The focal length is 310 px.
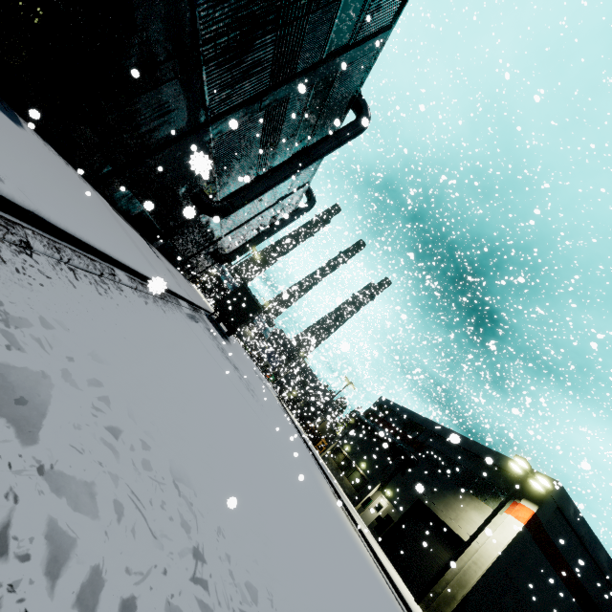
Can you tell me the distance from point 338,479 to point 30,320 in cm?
3479

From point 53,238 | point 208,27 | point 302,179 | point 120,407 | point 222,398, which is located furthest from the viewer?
point 302,179

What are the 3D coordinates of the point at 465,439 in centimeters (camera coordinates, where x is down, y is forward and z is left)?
(1123, 2575, -1340)

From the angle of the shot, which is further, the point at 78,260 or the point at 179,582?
the point at 78,260

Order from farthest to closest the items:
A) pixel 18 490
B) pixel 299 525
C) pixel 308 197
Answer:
pixel 308 197 → pixel 299 525 → pixel 18 490

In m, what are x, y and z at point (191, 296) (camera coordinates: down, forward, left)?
(-0.59, 19.80, 7.39)

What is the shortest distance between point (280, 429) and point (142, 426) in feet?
47.7

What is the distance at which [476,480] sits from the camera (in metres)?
22.3

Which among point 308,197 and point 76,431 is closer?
point 76,431

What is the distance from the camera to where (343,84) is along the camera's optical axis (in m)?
16.6

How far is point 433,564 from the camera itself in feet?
63.7

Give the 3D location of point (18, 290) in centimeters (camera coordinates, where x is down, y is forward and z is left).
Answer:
(-14, 270, 253)

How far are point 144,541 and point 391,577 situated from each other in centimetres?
1606

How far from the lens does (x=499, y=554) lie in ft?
53.9

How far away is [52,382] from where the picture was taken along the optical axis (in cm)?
229

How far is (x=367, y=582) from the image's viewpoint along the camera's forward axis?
8.80m

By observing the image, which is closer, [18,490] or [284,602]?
[18,490]

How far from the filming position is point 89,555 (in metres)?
1.61

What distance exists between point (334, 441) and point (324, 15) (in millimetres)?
38903

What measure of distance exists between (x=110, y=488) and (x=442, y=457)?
97.5ft

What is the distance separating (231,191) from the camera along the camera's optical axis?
20.0m

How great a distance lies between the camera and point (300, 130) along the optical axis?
61.3ft

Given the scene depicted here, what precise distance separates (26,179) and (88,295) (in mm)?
1805
